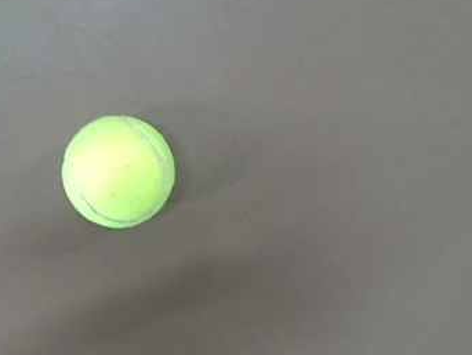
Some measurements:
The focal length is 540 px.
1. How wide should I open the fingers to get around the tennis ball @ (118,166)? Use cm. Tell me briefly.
Roughly 6.5 centimetres.
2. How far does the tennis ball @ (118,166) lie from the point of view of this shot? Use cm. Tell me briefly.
29.8 centimetres, roughly.
